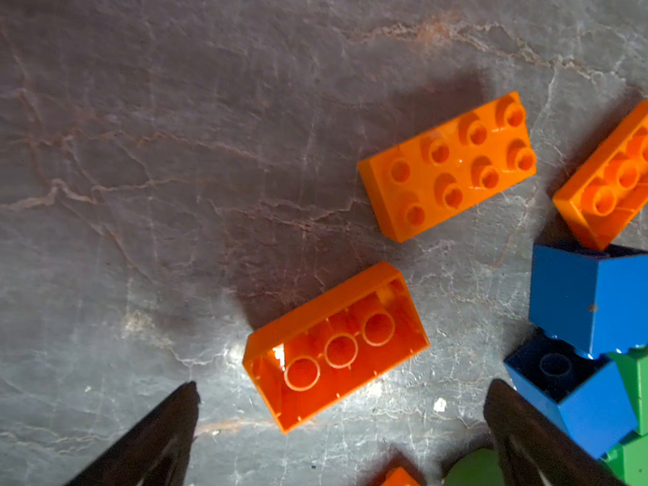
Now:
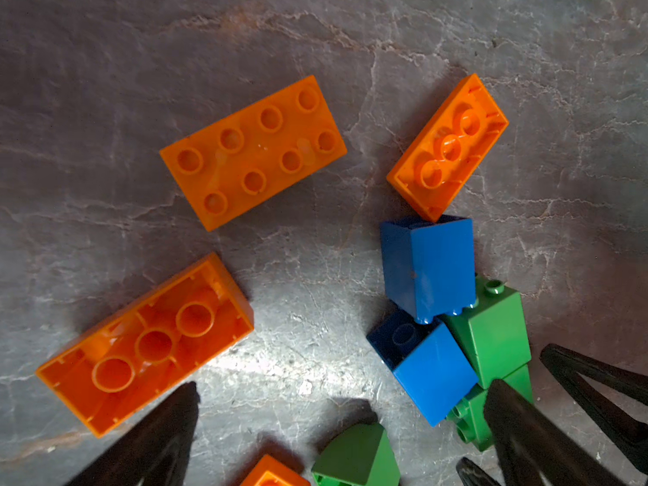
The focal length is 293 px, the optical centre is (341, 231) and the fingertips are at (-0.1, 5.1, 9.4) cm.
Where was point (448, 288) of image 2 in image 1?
[621, 325]
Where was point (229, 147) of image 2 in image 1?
[436, 161]
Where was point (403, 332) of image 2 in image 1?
[552, 363]
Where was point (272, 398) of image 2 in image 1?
[409, 411]
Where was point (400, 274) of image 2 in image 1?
[564, 303]
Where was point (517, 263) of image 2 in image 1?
out of view
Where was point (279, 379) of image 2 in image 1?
[418, 393]
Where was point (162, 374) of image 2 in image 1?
[343, 378]
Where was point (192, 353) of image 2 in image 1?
[371, 362]
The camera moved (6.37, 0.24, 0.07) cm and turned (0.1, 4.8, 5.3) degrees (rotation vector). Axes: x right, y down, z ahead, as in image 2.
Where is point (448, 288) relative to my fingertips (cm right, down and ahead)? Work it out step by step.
Match in image 1: (621, 325)
Lens distortion: small
Without the rotation = (621, 325) rotated by (-0.1, -4.8, -5.3) degrees = (584, 295)
Disparity in x = 584 - 448 = 136 px
Pixels from centre = 584 - 341 = 243 px
Depth = (focal length * move right - pixels from centre * move ahead) / disparity = (293 * 6.37 - 243 * 0.07) / 136 = (1866.41 - 17.01) / 136 = 1849.4 / 136 = 13.6 cm
Right of the camera = (x - centre x) * depth / focal length = (448 - 341) * 13.6 / 293 = 5.0 cm
Down from the camera = (y - centre y) * depth / focal length = (288 - 231) * 13.6 / 293 = 2.6 cm
From the fingertips = (right, down, depth) - fingertips = (5.0, 2.6, 13.6) - (-0.1, 5.1, 9.4) = (5.1, -2.5, 4.2) cm
If I closed now, would that point be between the fingertips? no
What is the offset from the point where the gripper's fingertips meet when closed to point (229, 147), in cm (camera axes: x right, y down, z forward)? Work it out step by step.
Match in image 1: (436, 161)
Lens distortion: small
Without the rotation = (436, 161) rotated by (-0.1, -4.8, -5.3) degrees = (403, 156)
Disparity in x = 403 - 229 = 174 px
Pixels from centre = 403 - 341 = 62 px
Depth = (focal length * move right - pixels from centre * move ahead) / disparity = (293 * 6.37 - 62 * 0.07) / 174 = (1866.41 - 4.34) / 174 = 1862.07 / 174 = 10.7 cm
Right of the camera: about -4.1 cm
Down from the camera: about -2.8 cm
From the fingertips = (right, down, depth) - fingertips = (-4.1, -2.8, 10.7) - (-0.1, 5.1, 9.4) = (-4.0, -7.9, 1.3) cm
If I closed now, would that point be between the fingertips? no
